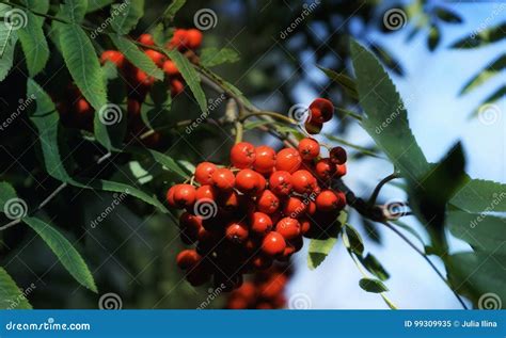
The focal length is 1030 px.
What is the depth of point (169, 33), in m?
0.477
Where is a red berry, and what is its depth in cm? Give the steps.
Location: (330, 200)
Edge pixels: (316, 202), (345, 200)
Apparent size = √((345 − 316)² + (202 − 200)²) = 29 px
Physical size ≈ 1.2 cm
Depth = focal length × physical size ÷ apparent size = 1030 × 1.2 ÷ 29 = 42.6 cm
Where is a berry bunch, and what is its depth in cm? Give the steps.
Location: (256, 209)
Edge pixels: (177, 256), (344, 160)
Apparent size = √((344 − 177)² + (256 − 160)²) = 193 px
Physical size ≈ 8.0 cm
Depth = focal length × physical size ÷ apparent size = 1030 × 8.0 ÷ 193 = 42.7 cm
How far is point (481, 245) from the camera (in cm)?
26.8
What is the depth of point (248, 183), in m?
0.413
